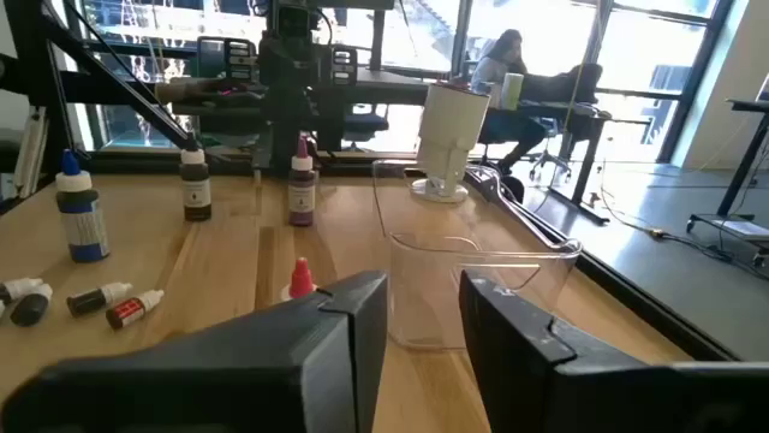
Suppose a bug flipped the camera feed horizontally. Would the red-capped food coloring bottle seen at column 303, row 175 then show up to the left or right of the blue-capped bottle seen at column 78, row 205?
Left.
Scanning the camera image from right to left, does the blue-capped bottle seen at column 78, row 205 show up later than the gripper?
Yes.
